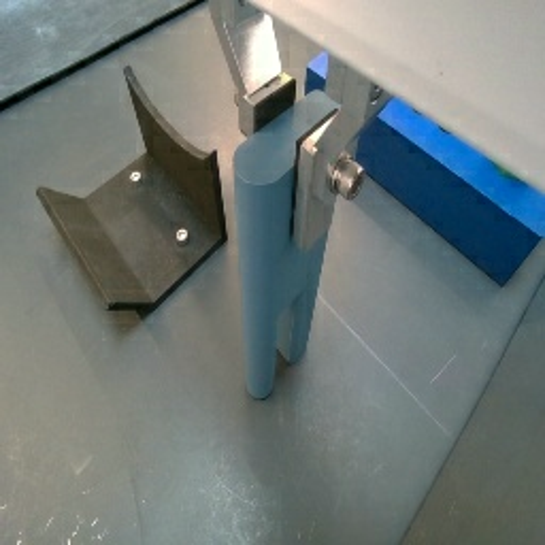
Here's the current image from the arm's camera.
The camera's distance to point <84, 456> is greater than its distance to point <463, 499> by 31 mm.
Checking point <282, 167> against point <43, 424>, the one with less depth is point <282, 167>.
In the real scene, point <282, 167> and point <81, 418> are separated by 201 mm, point to point.
The depth at point <186, 386> is 240 mm.
The depth at point <522, 333> is 242 mm.
